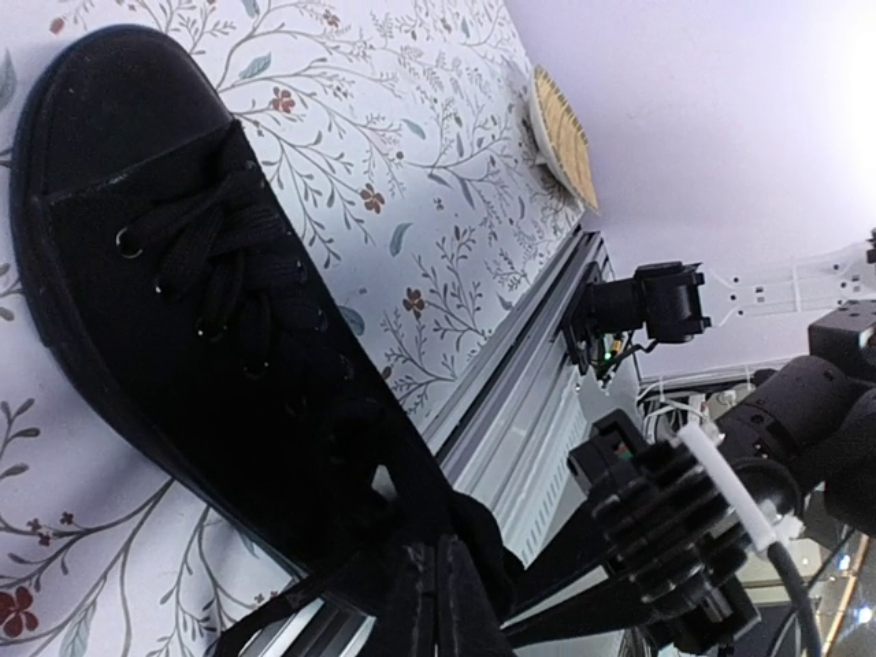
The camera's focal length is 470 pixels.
[request] by how far is the floral cloth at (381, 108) above or below the gripper axis in the wrist cam image
Measure in cm. Positive means up.
[reply] 9.1
[request] by how far is the shoe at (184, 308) above or below the gripper axis in the wrist cam image
Measure in cm. Count up as positive.
[reply] 4.1
[request] How far should you strafe to line up with the shoe, in cm? Use signs: + is right.
[reply] -6.8
[request] The gripper must shift which way to line up with the floral cloth, left or right?
[reply] left
